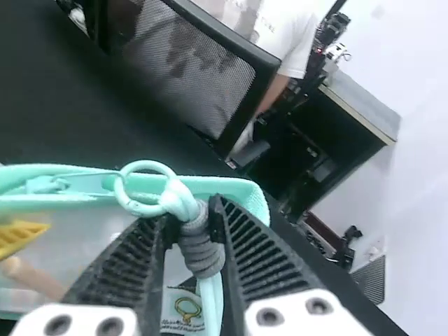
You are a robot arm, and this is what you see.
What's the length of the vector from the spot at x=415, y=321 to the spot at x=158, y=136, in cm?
~109.9 cm
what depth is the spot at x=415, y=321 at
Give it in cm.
~106.8 cm
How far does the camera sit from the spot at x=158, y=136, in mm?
~521 mm
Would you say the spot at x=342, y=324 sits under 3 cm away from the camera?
Nope
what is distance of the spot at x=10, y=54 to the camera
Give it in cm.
~48.2 cm
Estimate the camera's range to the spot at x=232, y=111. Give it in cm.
~69.1 cm
